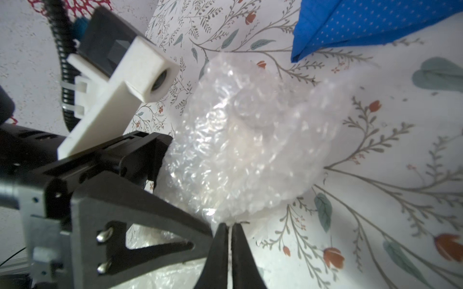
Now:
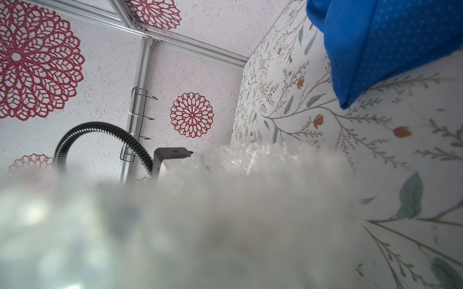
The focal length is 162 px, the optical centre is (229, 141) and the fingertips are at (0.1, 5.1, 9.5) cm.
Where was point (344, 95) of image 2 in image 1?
[301, 46]
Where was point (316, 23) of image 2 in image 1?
out of view
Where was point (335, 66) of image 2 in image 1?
[307, 8]
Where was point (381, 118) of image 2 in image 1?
[318, 82]
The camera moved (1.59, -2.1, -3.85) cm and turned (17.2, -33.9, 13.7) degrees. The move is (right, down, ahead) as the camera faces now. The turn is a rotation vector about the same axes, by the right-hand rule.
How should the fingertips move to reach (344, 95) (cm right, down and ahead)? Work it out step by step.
In image 1: (301, 46)
Lens distortion: small
Corrected for the turn = (301, 46) rotated by (-17.2, 33.9, -13.7) degrees = (411, 41)
Disparity in x = 411 - 344 = 67 px
Pixels from centre = 411 - 229 = 182 px
Depth = (focal length * move right - pixels from centre * move ahead) / disparity = (162 * 1.59 - 182 * (-3.85)) / 67 = (257.58 - (-700.7)) / 67 = 958.28 / 67 = 14.3 cm
Right of the camera ≈ 10.2 cm
Down from the camera ≈ -3.8 cm
Offset = (right, down, depth) - fingertips = (10.2, -3.8, 14.3) - (0.1, 5.1, 9.5) = (10.1, -8.9, 4.8) cm
Between the fingers? no
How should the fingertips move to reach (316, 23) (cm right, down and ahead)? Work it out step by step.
In image 1: out of view, so can't triangulate
Depth ≈ 18.5 cm
Right of the camera ≈ 10.0 cm
Down from the camera ≈ -12.6 cm
Offset = (right, down, depth) - fingertips = (10.0, -12.6, 18.5) - (0.1, 5.1, 9.5) = (9.9, -17.7, 9.0) cm
Between the fingers? no
